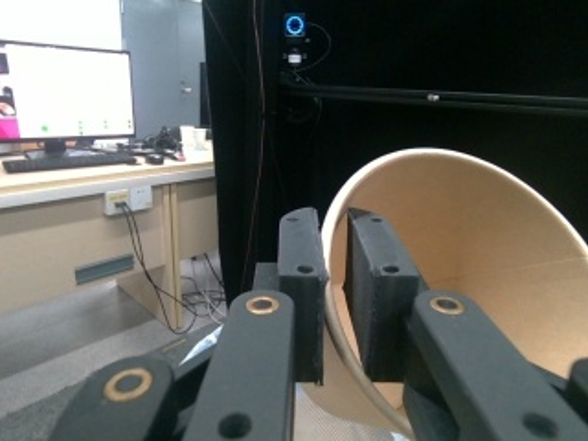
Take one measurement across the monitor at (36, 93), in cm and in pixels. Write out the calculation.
True span ≈ 35.1 cm
Opposite edges: (32, 139), (41, 44)
Span in pixels = √((41 − 32)² + (139 − 44)²) = 95 px
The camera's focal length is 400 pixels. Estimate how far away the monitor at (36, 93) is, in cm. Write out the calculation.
Depth = focal length × true span / span in pixels = 400 × 35.1 / 95 = 147.8 cm
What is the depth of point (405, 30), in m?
1.074
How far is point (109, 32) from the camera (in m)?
4.046
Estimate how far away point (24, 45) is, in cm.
142.0
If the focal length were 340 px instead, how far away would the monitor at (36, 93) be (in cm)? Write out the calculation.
Depth = focal length × true span / span in pixels = 340 × 35.1 / 95 = 125.6 cm
